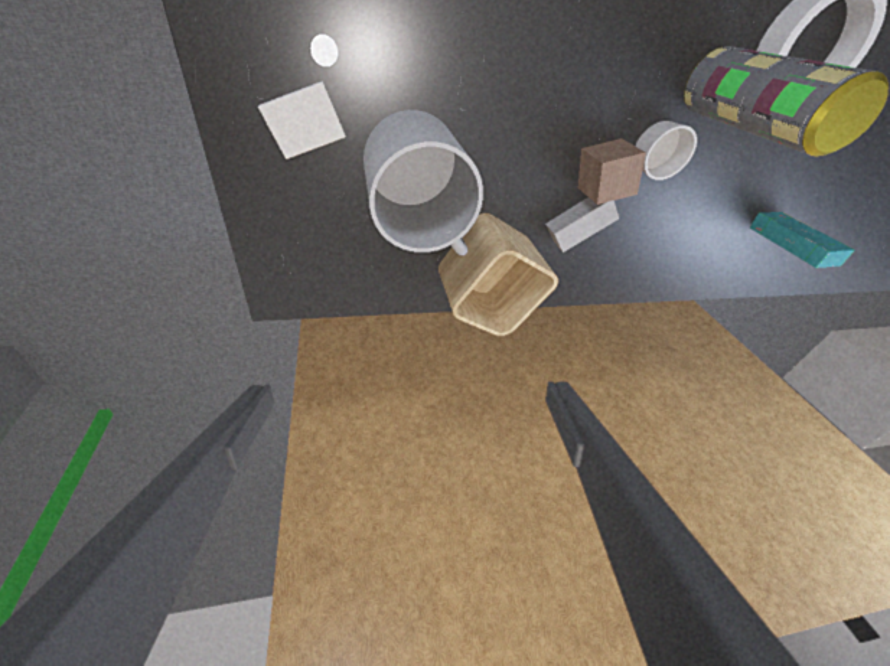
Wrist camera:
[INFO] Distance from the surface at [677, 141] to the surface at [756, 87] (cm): 9.7 cm
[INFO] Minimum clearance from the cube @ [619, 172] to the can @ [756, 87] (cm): 6.0 cm
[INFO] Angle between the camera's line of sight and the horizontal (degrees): 45 deg
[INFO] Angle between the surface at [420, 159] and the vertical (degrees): 90 deg
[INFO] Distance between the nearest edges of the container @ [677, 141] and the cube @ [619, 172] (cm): 1.4 cm
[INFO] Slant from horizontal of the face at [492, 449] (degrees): 90 deg
